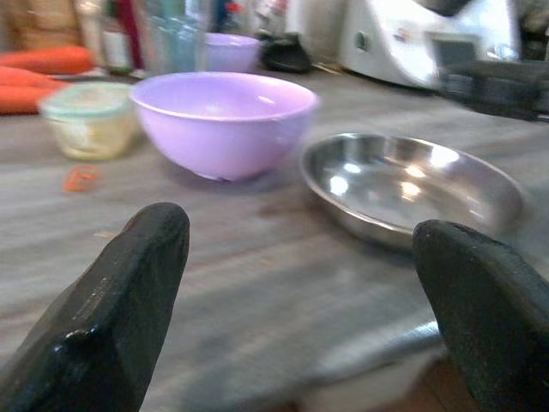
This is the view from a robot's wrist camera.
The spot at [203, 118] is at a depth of 21.2 cm.
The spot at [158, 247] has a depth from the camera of 7.6 cm.
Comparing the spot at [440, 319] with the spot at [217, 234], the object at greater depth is the spot at [217, 234].
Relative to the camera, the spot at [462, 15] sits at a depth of 57.7 cm.
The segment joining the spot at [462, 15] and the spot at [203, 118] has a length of 57.4 cm.
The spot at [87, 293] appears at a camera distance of 6.1 cm.
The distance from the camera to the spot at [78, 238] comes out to 20.8 cm.
